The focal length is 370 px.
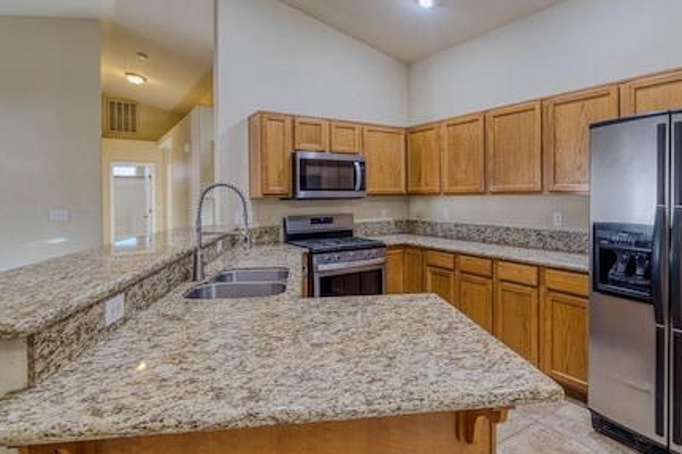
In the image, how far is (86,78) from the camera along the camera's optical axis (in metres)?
4.10

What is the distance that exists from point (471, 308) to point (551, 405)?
851mm

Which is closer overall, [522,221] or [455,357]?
[455,357]

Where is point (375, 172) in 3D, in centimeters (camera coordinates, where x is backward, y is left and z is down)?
(-395, -38, -60)

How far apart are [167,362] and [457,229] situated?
336 centimetres

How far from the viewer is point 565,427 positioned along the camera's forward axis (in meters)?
2.31

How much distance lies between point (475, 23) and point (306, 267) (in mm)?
2715

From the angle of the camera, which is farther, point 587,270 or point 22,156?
point 22,156

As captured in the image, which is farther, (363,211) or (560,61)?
(363,211)

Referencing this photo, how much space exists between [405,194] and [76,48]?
3970 mm

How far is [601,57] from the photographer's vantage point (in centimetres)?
272

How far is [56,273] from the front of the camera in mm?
1272

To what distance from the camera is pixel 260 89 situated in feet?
11.6

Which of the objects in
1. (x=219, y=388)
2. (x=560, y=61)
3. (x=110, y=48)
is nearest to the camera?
(x=219, y=388)

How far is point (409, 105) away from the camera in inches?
173

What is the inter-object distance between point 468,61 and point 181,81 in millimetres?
4586

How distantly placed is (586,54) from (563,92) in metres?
0.33

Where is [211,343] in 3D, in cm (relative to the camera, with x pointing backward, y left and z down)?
(-110, 36, 32)

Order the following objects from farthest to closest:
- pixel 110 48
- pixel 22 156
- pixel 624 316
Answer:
pixel 110 48
pixel 22 156
pixel 624 316

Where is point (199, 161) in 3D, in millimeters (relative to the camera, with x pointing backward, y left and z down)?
(-5535, 2077, -1003)

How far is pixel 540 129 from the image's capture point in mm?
2881

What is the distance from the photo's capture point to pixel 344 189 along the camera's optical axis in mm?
3595

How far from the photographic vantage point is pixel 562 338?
2.53 m
